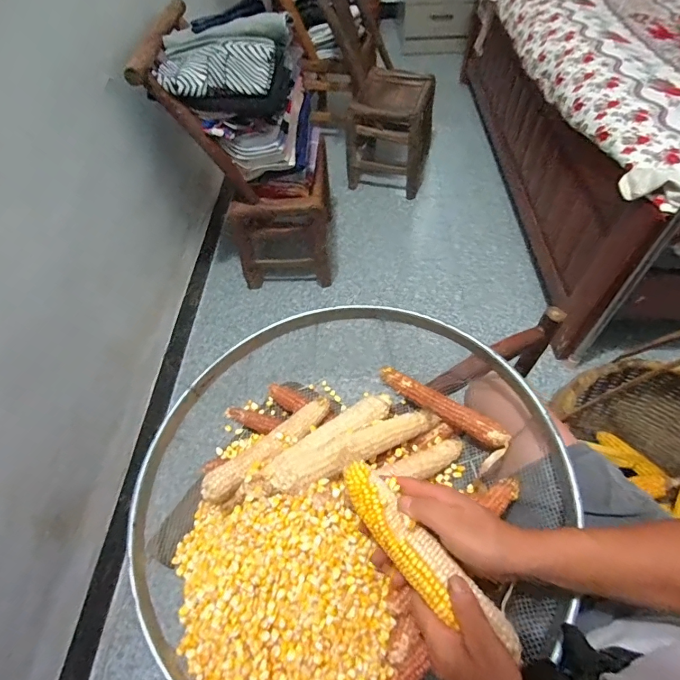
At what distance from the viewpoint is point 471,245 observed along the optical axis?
4.600 feet

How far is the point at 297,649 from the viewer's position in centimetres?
43.6

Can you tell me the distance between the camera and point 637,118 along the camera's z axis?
875 millimetres

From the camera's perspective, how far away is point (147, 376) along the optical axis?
996 millimetres

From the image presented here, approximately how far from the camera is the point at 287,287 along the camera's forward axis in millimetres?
1307

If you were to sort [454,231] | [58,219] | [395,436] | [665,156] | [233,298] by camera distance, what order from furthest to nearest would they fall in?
[454,231]
[233,298]
[58,219]
[665,156]
[395,436]

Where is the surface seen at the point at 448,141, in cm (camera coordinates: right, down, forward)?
(46.0, -84.2, 177.9)

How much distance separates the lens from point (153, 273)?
111.2 centimetres

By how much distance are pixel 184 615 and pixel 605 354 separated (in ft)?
3.750

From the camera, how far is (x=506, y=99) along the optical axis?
5.188 ft

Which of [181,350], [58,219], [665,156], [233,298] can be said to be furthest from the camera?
[233,298]

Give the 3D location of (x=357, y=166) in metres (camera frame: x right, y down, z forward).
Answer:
(0.065, -0.654, 1.581)

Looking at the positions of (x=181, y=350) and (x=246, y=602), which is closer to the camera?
(x=246, y=602)

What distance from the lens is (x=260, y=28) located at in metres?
0.865

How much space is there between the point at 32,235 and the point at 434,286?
1.026 meters

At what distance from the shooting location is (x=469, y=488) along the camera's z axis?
0.557 meters

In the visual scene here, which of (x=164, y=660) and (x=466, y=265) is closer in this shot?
(x=164, y=660)

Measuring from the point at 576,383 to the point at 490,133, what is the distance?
139.0cm

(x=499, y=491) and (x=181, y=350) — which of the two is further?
(x=181, y=350)

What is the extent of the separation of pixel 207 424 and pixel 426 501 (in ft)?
2.514

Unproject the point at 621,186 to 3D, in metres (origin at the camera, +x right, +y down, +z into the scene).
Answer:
(0.549, -0.298, 0.815)

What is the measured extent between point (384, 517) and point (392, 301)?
89.5 centimetres

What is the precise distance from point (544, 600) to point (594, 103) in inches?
40.66
